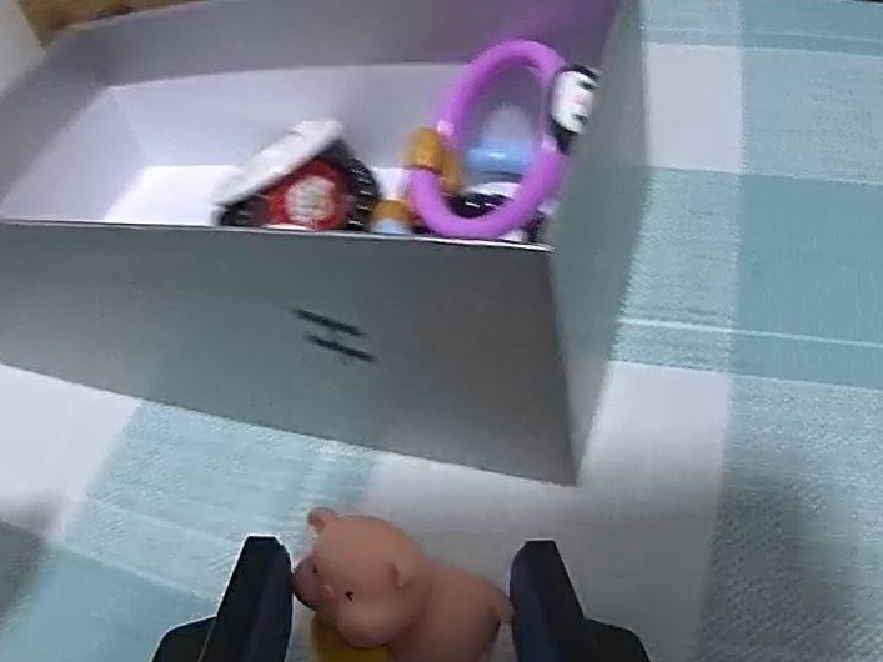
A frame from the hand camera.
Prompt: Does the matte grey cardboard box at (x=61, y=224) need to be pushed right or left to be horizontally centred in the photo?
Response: right

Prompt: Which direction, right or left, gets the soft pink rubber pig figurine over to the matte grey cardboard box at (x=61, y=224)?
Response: left

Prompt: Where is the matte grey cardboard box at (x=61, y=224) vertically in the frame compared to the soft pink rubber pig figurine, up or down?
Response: up

